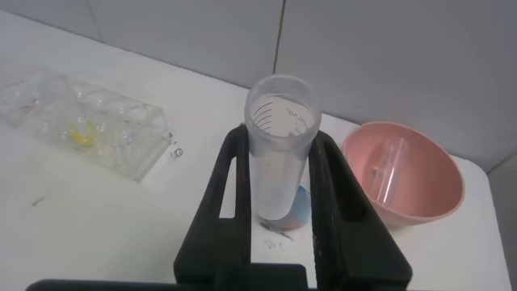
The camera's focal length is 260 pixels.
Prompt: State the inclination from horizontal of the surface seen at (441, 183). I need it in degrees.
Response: About 71°.

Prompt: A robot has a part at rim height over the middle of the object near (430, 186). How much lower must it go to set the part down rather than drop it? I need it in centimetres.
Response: About 6.9 centimetres.

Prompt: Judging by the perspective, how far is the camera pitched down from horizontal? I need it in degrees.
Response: About 50°.

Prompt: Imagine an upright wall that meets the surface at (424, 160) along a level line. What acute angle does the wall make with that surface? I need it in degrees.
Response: About 22°.

